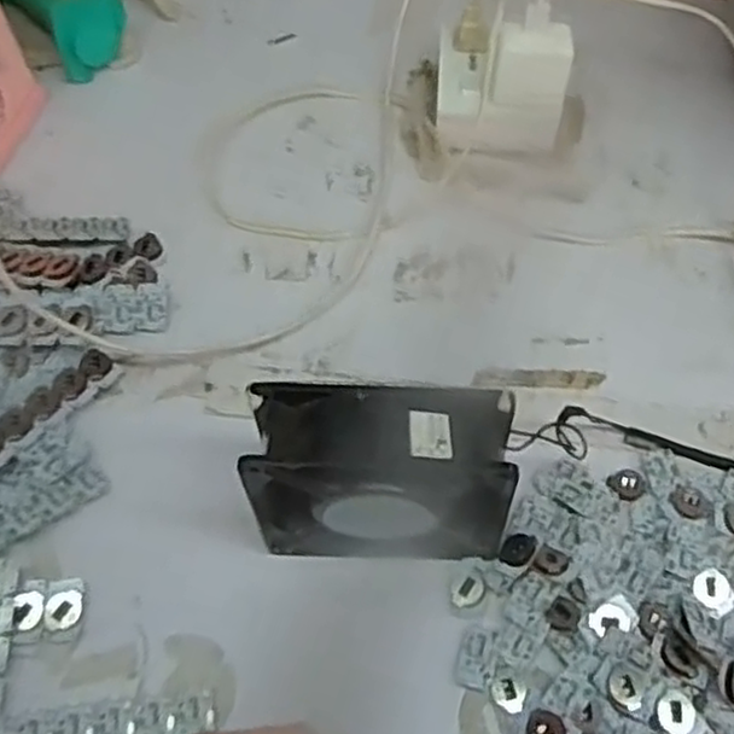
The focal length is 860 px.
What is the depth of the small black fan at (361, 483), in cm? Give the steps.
Opposite edges: (237, 468), (518, 474)
True size: about 13.6 cm
Apparent size = sqrt((518 - 237)^2 + (474 - 468)^2) = 281 px
Depth = focal length * true size / apparent size = 860 * 13.6 / 281 = 41.6 cm
